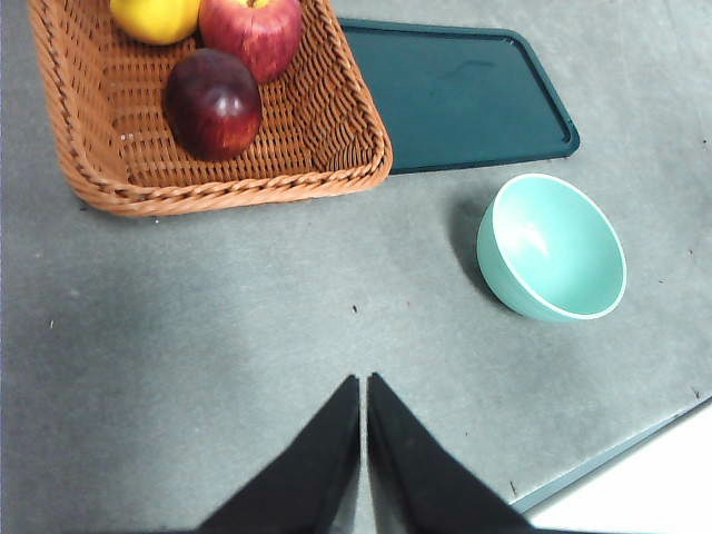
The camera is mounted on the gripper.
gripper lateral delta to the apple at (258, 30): Left by 70 mm
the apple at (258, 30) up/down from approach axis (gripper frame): Up by 100 mm
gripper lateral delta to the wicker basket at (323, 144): Left by 31 mm
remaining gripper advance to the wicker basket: 277 mm
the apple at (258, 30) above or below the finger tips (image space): Above
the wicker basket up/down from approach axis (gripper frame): Up by 26 mm
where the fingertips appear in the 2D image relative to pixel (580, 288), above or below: Below
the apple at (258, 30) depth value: 330 mm
